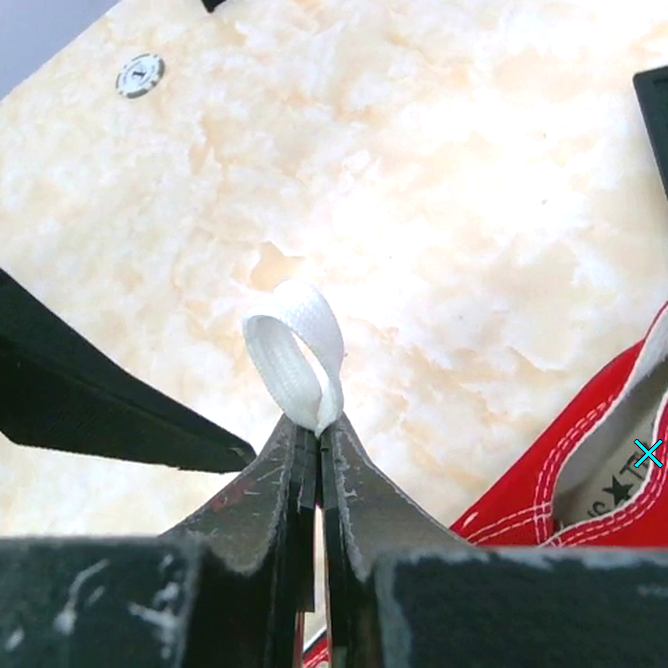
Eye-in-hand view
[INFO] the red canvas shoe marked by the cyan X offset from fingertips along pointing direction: 0.008 m
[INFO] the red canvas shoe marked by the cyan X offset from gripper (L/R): 0.098 m right
